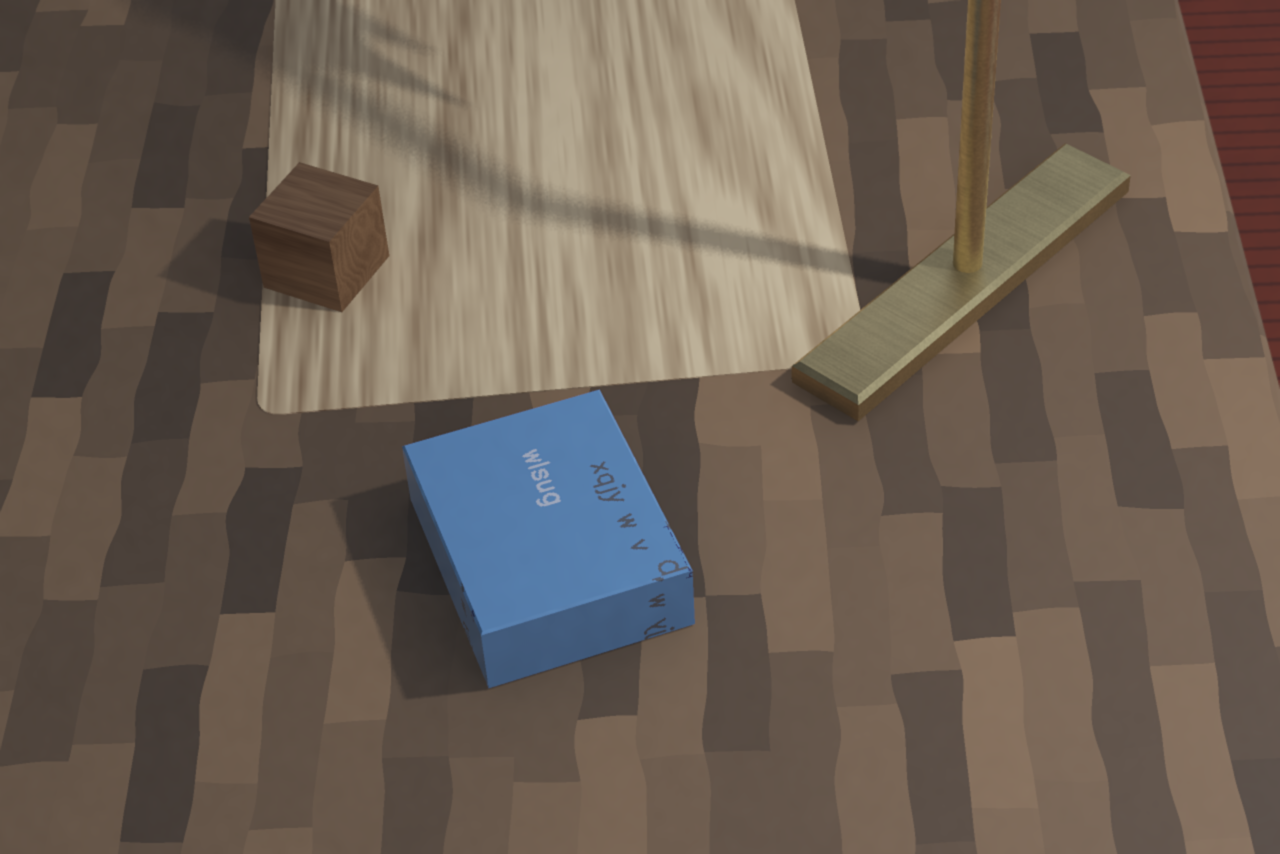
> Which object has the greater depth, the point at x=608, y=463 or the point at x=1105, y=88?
point at x=1105, y=88
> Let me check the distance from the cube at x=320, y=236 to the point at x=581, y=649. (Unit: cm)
19.7
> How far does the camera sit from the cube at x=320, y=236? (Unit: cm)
87.1
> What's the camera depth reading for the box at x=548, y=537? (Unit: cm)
77.4
